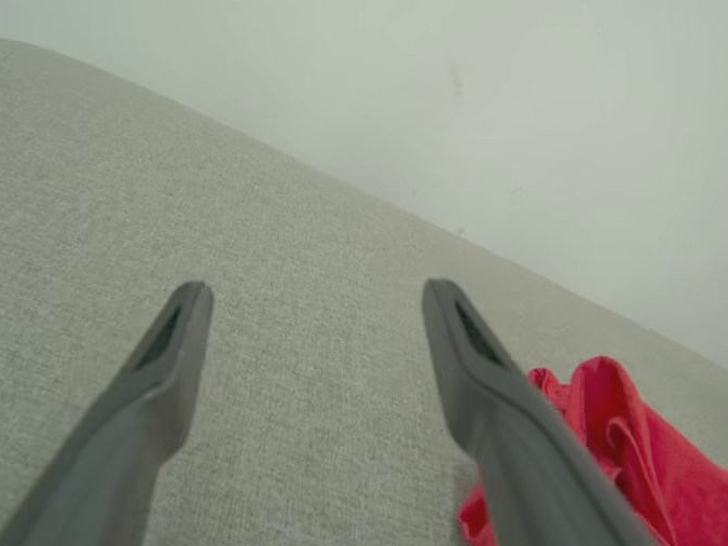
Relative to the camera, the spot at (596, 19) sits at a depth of 60.9 centimeters.
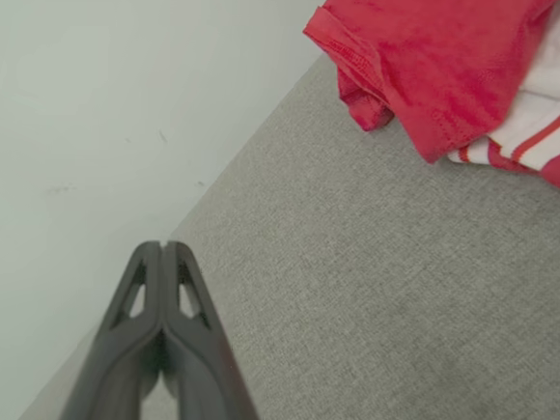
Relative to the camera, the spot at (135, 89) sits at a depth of 37.8 centimeters.
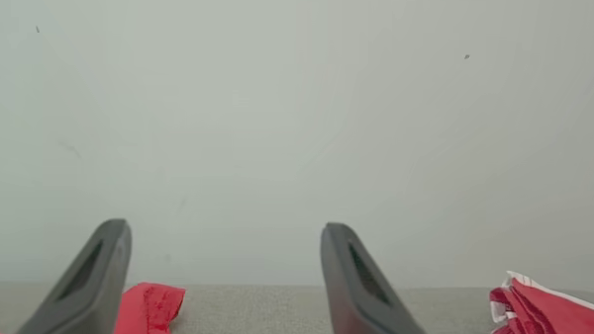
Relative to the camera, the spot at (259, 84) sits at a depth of 63.9 centimeters.
